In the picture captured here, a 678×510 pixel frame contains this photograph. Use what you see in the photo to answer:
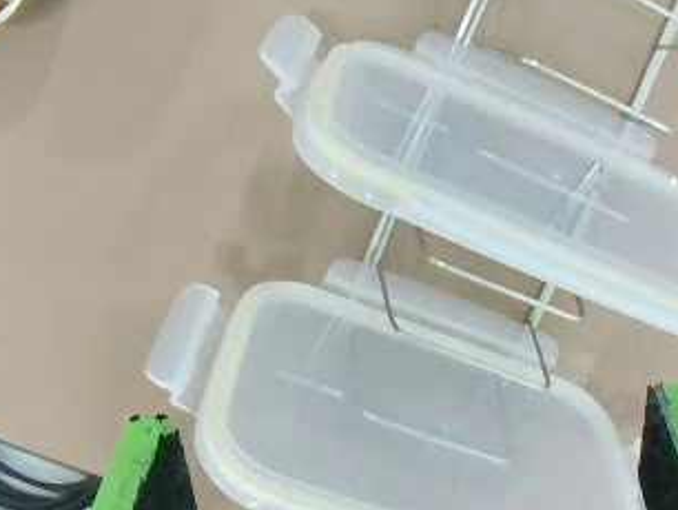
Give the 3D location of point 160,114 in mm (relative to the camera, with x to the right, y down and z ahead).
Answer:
(-86, -67, 376)

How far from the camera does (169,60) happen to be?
1.217ft

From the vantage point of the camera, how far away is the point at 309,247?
391 millimetres

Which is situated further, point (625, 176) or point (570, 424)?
point (570, 424)

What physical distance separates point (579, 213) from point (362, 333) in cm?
15.0

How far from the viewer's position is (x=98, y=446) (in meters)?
0.420

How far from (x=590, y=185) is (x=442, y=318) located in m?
0.123

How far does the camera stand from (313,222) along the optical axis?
38.8 cm

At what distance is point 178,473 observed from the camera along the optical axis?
0.432 ft

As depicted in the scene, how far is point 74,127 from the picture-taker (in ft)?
1.251

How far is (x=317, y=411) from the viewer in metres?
0.325

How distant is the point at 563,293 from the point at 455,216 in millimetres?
178

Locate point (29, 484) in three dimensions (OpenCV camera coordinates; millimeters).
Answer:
(-242, 175, 577)

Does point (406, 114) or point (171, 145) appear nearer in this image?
point (406, 114)

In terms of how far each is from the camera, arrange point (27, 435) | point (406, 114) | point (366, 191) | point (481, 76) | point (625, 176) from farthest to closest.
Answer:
point (27, 435)
point (481, 76)
point (625, 176)
point (406, 114)
point (366, 191)

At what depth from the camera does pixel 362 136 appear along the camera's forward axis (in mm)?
254

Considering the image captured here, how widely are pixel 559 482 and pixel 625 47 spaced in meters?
0.210

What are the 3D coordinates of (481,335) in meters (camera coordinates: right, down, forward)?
(0.072, 0.041, 0.401)

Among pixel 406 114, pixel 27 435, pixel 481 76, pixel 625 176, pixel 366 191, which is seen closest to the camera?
pixel 366 191

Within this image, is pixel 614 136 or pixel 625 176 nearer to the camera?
pixel 625 176

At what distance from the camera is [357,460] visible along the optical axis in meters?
0.308

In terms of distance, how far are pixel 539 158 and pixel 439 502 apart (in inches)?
5.52

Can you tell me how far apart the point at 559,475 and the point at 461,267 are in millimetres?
113
